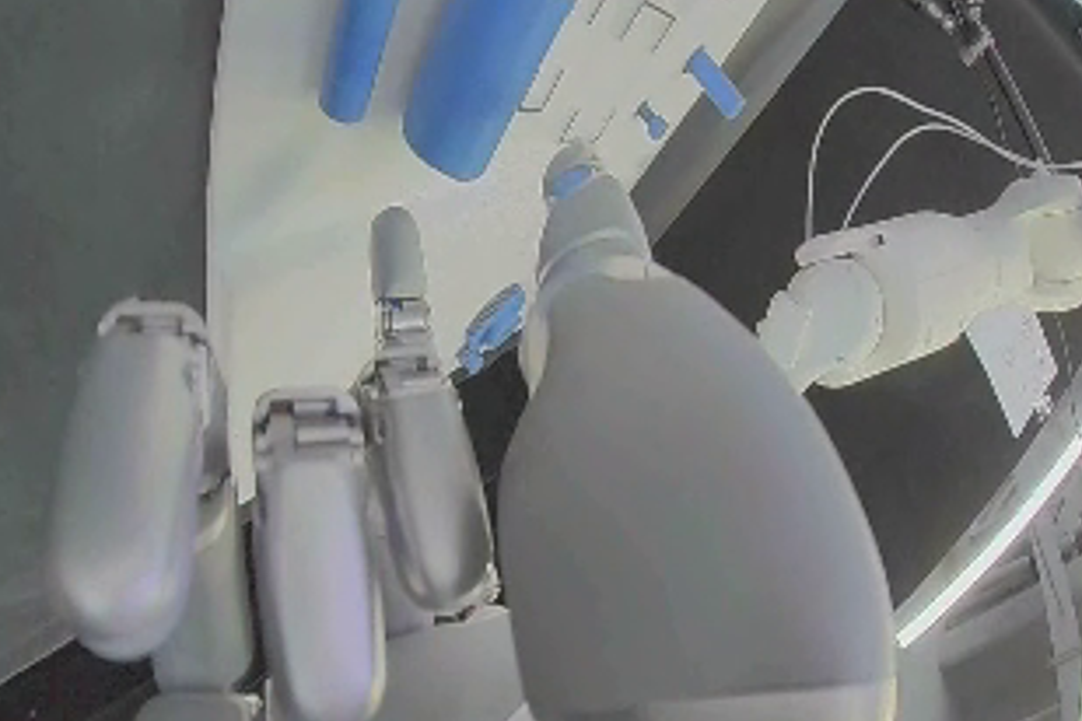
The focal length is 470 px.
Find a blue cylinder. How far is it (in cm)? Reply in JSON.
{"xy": [505, 8], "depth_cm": 11.4}
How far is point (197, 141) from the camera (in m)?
0.11
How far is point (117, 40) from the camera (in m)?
0.07
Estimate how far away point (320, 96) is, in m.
0.12
